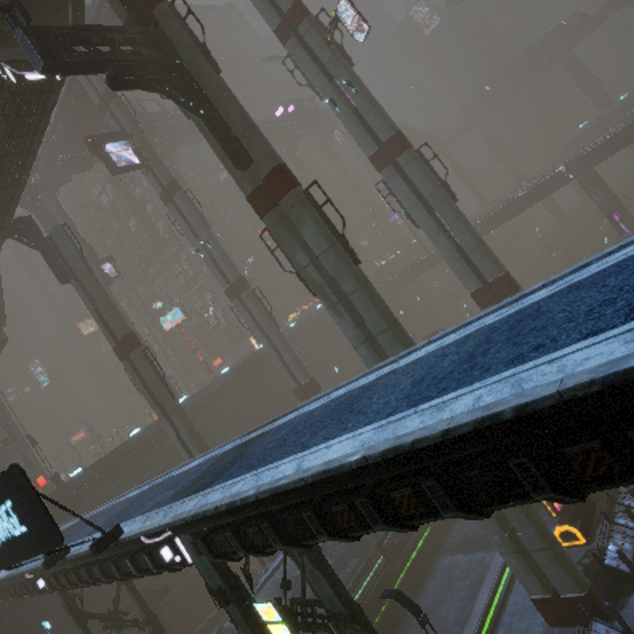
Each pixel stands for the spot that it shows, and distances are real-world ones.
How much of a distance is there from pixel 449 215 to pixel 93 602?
3339 centimetres

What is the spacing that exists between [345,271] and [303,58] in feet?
51.1

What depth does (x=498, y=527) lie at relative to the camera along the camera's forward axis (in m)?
19.8

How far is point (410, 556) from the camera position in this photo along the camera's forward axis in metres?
31.6

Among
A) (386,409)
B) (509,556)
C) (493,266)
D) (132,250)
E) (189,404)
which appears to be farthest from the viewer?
(132,250)

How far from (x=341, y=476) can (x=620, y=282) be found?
4.56 meters

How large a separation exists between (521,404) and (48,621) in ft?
122

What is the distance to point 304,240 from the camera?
1987 cm

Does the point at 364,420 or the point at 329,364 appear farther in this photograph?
the point at 329,364

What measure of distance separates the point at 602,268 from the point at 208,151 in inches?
3006

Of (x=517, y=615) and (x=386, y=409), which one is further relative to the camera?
(x=517, y=615)

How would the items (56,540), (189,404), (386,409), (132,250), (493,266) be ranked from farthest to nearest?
(132,250), (189,404), (493,266), (56,540), (386,409)

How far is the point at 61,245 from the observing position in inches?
1144

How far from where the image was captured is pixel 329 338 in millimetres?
60531

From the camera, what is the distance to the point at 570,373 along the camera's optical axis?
538 cm

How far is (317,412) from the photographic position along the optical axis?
11.6 metres

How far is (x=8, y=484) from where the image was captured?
36.2 ft

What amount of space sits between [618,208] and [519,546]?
4543cm

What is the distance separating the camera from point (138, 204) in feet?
227

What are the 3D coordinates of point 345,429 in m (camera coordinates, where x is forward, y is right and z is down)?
(8.59, 0.40, 1.83)

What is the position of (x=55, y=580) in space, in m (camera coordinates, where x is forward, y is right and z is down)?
(19.63, -10.54, 10.57)

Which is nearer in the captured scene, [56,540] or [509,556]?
[56,540]

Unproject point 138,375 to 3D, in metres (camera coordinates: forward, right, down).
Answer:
(29.48, -10.73, 3.49)
